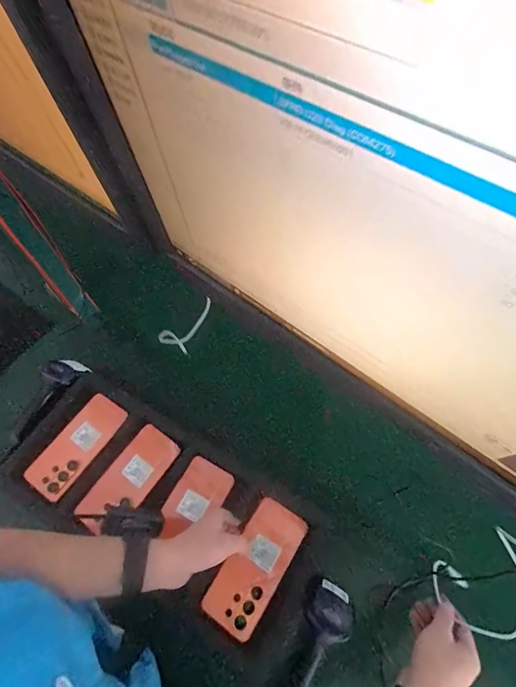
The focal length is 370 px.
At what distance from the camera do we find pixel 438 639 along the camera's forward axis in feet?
1.391

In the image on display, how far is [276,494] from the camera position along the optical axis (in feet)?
1.819

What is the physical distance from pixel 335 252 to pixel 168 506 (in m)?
0.483

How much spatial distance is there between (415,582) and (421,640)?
0.122m

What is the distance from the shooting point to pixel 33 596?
307mm

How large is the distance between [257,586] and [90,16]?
1.950ft

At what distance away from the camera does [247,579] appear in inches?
20.38

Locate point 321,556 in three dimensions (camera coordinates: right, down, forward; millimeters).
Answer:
(94, 315, 551)

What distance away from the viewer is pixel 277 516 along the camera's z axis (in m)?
0.546

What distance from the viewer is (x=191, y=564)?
17.03 inches

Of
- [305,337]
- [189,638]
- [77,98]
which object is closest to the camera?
[305,337]

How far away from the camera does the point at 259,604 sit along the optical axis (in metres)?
0.506

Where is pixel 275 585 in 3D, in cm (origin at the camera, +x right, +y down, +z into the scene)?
(2.4, 33.4, 51.5)

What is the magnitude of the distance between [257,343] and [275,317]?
1.181ft

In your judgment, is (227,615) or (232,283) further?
(227,615)

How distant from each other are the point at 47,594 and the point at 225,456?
29.7 cm

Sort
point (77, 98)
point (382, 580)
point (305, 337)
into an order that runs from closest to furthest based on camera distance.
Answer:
point (305, 337) → point (77, 98) → point (382, 580)

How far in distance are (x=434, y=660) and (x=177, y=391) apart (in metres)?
0.471

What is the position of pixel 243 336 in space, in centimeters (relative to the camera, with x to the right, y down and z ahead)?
(-2.3, -1.1, 61.2)

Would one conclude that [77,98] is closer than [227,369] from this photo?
Yes

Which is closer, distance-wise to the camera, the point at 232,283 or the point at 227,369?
the point at 232,283

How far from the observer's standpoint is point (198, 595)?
51.7 centimetres

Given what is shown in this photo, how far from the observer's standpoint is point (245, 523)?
0.542m
